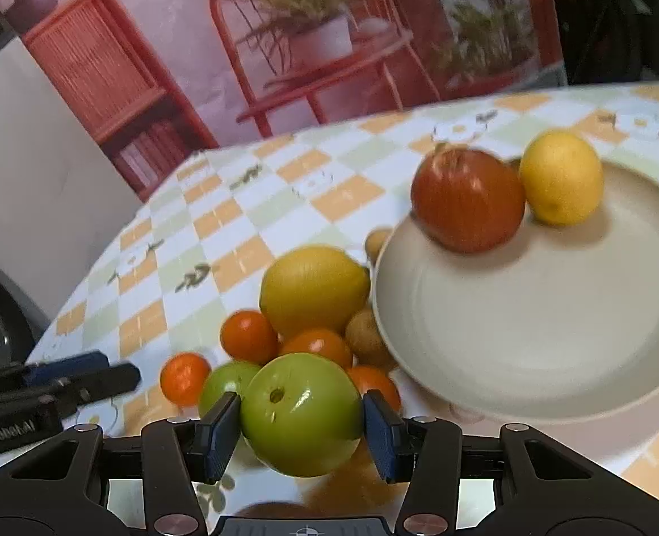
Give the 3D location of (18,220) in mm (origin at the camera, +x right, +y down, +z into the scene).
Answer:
(-921, -162, 1013)

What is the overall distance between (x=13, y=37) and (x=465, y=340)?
1252 millimetres

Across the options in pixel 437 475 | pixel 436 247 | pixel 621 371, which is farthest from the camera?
pixel 436 247

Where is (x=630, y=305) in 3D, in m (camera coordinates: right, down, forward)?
(0.157, 0.016, 0.179)

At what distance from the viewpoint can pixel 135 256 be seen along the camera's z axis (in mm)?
473

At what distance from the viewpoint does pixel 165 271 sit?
41.2cm

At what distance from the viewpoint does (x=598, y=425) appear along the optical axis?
150 mm

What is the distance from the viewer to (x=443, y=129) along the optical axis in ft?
1.30

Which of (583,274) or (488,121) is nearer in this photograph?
(583,274)

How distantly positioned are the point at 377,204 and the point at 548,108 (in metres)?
0.20

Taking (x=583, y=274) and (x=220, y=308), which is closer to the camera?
(x=583, y=274)

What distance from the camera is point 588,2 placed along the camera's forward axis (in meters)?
0.85

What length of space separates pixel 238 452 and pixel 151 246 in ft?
1.07

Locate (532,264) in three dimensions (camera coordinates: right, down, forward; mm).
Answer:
(117, -4, 225)

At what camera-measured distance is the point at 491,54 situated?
3.151ft

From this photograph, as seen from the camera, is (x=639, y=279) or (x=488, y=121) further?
(x=488, y=121)

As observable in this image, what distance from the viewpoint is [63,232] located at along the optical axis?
1.09 meters

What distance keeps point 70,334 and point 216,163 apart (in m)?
0.31

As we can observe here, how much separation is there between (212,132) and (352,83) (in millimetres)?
330

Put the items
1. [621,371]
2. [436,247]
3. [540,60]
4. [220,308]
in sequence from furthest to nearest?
[540,60] > [220,308] > [436,247] > [621,371]

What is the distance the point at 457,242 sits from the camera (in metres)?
0.24

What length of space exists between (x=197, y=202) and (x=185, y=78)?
1.392 ft

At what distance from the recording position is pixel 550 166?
0.21 meters
